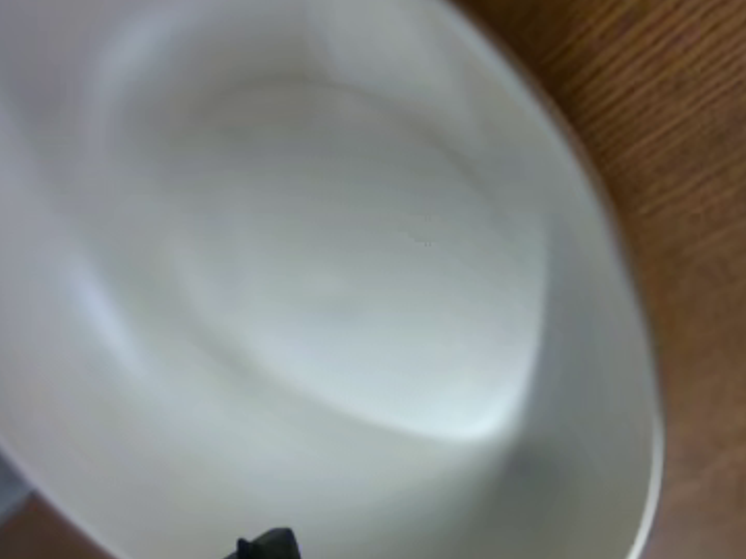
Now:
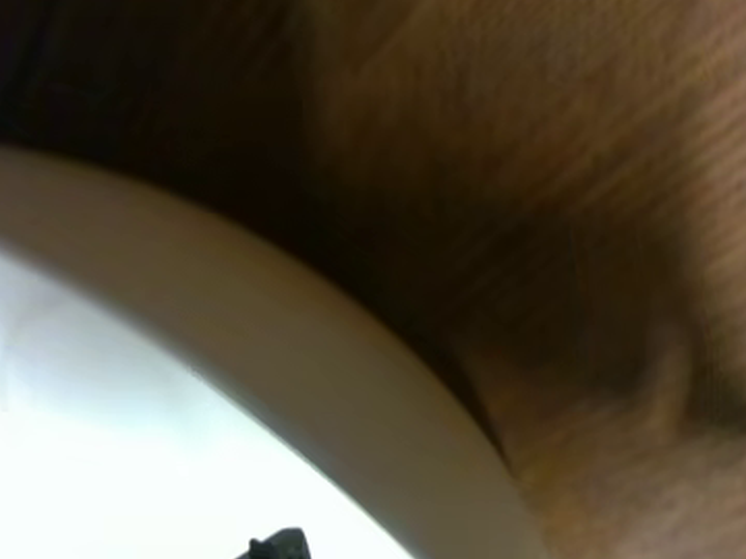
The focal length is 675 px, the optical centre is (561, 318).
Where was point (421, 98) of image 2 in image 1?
out of view
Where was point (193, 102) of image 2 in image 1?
out of view
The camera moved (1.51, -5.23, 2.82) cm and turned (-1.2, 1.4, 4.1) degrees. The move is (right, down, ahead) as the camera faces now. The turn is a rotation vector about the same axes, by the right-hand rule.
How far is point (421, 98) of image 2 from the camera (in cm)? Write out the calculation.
Match in image 1: out of view, so can't triangulate
Depth ≈ 10.2 cm
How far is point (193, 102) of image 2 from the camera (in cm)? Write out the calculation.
Match in image 1: out of view, so can't triangulate
Depth ≈ 11.2 cm
